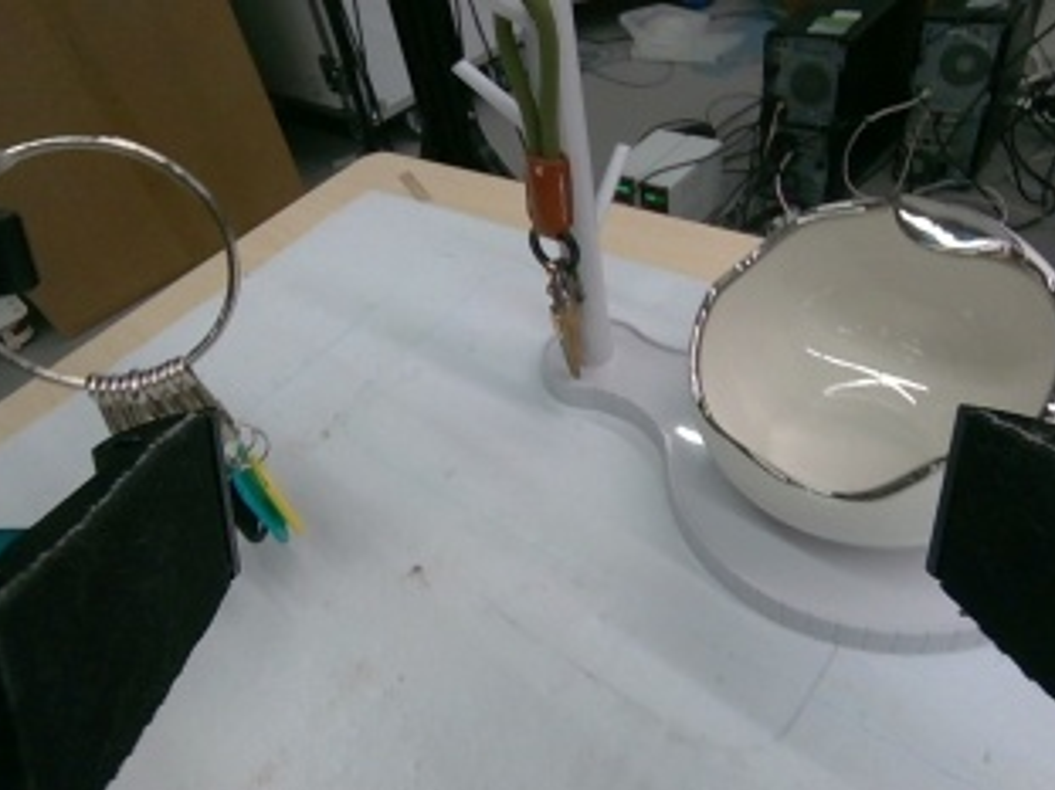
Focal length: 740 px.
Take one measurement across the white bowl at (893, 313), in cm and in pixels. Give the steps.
Real size ≈ 12.3 cm
Opposite edges: (736, 482), (1023, 243)
Apparent size = √((1023 - 736)² + (482 - 243)²) = 373 px
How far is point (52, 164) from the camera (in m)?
1.612
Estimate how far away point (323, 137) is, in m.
2.365
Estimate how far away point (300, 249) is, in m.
0.573
